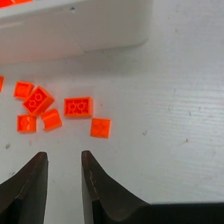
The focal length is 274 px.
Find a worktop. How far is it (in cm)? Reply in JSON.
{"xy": [210, 92], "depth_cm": 21.2}
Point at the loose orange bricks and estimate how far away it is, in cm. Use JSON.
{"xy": [79, 106], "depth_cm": 23.6}
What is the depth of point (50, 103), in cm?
25.2
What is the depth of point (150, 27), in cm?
23.5
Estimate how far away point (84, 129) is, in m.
0.241
